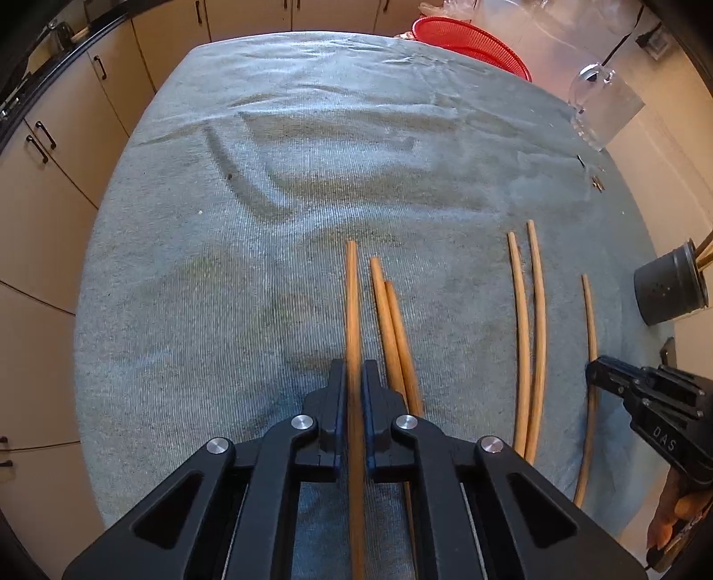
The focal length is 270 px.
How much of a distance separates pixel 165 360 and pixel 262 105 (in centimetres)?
19.6

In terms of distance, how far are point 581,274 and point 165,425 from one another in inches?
12.28

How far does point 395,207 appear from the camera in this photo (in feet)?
0.52

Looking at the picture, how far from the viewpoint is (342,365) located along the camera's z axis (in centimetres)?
11.1

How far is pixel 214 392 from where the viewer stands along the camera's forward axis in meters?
0.12

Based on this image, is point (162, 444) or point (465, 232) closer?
point (162, 444)

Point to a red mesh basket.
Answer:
[469,39]

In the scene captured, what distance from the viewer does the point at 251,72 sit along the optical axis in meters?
0.19

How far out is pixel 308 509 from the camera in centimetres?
10.4

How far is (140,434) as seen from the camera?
0.323 ft

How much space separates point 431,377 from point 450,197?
0.12 m

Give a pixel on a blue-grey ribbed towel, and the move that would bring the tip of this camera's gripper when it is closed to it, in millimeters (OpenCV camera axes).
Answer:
[186,275], offset (-90, -46, -3)

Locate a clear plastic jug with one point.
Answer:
(602, 106)

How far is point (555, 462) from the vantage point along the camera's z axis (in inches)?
4.97

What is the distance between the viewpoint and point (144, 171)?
0.14 m

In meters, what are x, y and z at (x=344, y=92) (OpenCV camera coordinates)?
(-0.008, -0.177, 0.189)

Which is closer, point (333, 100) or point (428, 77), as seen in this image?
point (333, 100)

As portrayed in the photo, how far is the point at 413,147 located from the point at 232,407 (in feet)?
0.67

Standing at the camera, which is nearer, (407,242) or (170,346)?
(170,346)

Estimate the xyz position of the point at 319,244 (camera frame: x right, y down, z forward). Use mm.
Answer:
(-18, -28, 144)
